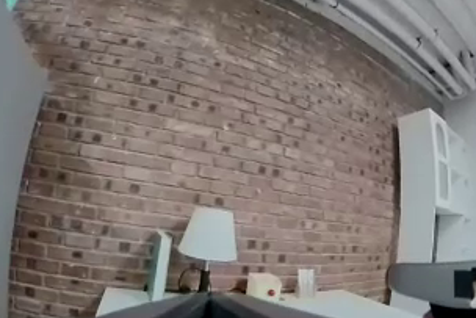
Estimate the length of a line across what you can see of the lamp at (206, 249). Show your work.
Actual size ≈ 18.4 cm
Opposite edges: (179, 249), (235, 249)
Apparent size = 235 - 179 = 56 px
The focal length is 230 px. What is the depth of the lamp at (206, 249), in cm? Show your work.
Depth = focal length * actual size / apparent size = 230 * 18.4 / 56 = 75.6 cm
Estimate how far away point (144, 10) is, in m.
0.929
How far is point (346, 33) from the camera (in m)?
1.371
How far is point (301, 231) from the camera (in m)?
1.080
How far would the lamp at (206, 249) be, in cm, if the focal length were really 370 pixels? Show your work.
Depth = focal length * actual size / apparent size = 370 * 18.4 / 56 = 121.6 cm
